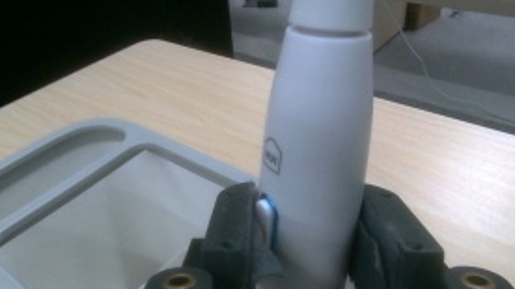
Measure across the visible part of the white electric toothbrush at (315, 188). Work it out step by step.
Real size ≈ 2.2 cm
Edge pixels: (259, 182), (361, 193)
Size in pixels = sqrt((361 - 259)^2 + (193 - 182)^2) = 103 px
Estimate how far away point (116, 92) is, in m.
0.431
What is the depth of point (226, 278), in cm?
7.2
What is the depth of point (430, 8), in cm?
188.0
